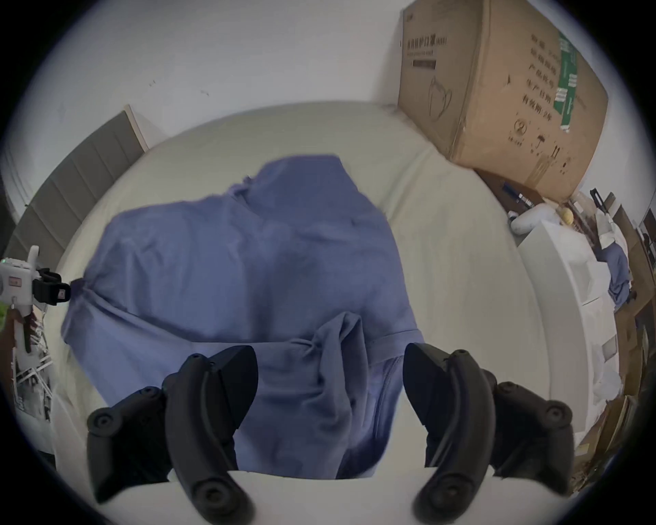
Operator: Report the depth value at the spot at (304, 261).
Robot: 7.4 in.
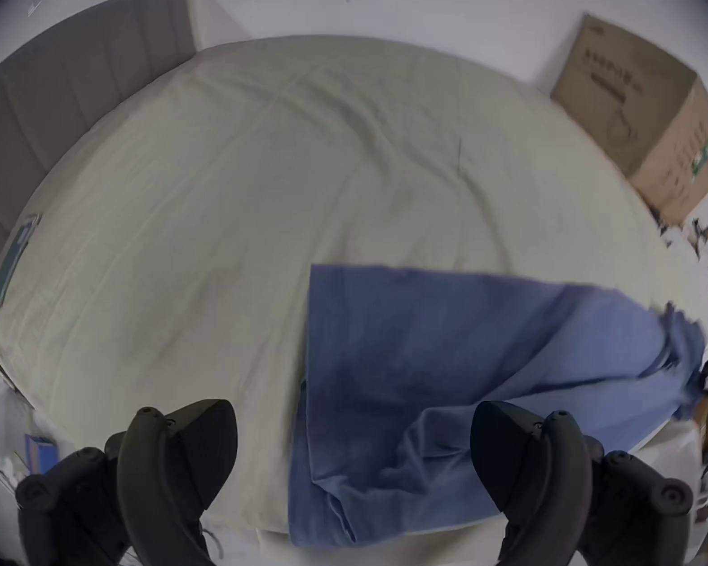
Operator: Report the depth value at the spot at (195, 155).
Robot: 9.1 in.
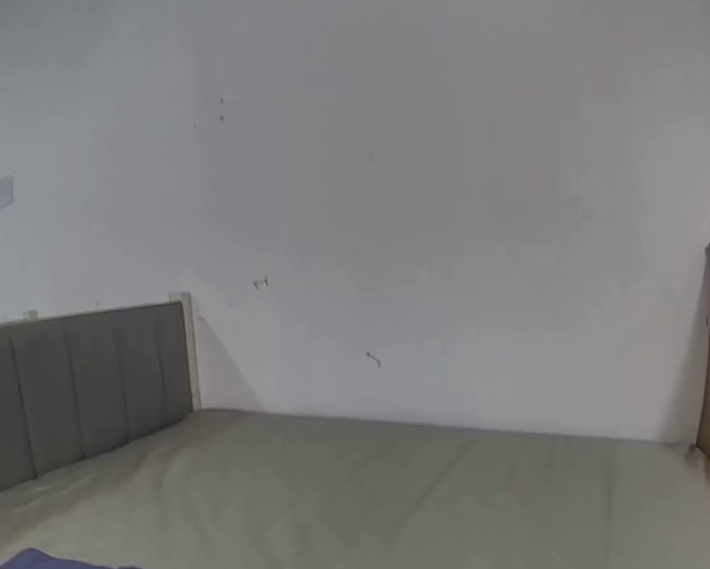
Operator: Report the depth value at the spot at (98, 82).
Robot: 60.1 in.
